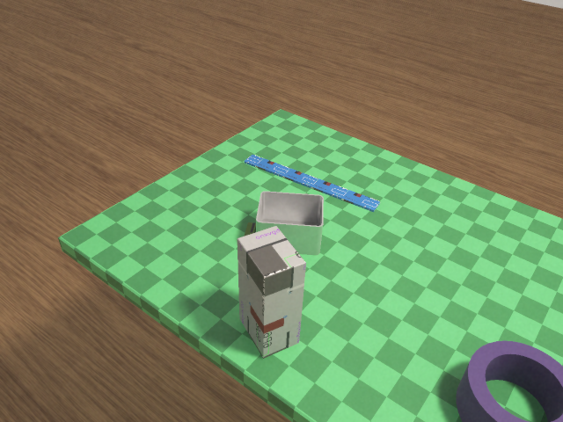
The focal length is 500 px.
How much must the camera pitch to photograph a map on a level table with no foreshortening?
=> about 51°
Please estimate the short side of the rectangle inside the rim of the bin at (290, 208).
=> about 6.7 cm
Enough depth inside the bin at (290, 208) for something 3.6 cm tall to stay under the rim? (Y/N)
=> Y
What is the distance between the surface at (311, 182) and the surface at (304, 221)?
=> about 10.2 cm
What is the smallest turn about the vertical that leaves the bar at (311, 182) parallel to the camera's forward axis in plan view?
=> about 60°
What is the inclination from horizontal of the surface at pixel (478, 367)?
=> about 0°
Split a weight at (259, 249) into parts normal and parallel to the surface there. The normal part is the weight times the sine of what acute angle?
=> about 90°
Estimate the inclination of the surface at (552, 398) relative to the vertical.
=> about 0°
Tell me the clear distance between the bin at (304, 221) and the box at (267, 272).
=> about 9.7 cm
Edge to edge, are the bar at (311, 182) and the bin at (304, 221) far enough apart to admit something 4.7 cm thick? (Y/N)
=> Y
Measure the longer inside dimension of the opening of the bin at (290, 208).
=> about 8.7 cm
